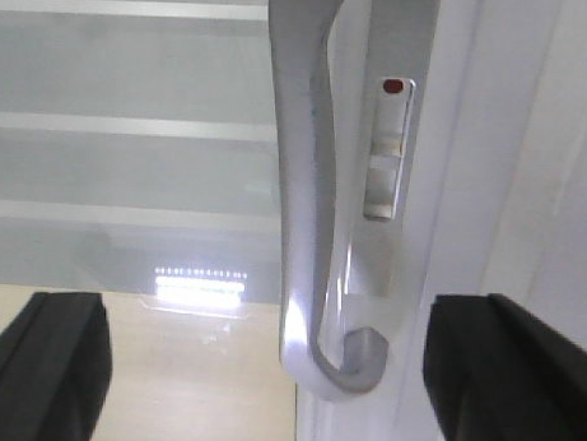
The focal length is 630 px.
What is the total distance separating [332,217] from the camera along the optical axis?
11.24 inches

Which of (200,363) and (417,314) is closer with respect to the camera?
(417,314)

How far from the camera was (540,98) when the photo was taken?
0.973ft

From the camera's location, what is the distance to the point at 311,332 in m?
0.33

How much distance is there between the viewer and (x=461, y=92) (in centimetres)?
28.9

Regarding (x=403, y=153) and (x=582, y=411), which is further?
(x=403, y=153)

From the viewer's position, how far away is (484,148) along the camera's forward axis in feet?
1.03

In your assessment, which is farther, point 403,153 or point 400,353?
point 400,353

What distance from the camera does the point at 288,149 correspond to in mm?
253

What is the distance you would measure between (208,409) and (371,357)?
86.3 centimetres

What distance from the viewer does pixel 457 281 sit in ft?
1.25

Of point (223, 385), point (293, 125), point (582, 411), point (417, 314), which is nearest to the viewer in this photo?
point (582, 411)

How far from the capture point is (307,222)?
27.8 cm

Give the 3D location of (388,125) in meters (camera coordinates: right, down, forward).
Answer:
(0.045, -0.045, 0.295)

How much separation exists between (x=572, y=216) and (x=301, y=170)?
0.575ft

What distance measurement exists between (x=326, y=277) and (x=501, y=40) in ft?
0.44

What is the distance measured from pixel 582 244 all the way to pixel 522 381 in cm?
29.9

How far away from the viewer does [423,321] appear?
15.83 inches

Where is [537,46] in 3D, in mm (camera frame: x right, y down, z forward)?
(105, -75, 274)

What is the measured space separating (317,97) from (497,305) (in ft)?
0.45

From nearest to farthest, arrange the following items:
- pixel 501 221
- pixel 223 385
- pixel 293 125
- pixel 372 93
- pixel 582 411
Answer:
pixel 582 411
pixel 293 125
pixel 372 93
pixel 501 221
pixel 223 385

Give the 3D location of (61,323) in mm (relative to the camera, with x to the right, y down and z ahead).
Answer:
(-38, 17, 104)

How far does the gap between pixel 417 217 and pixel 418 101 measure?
0.08m
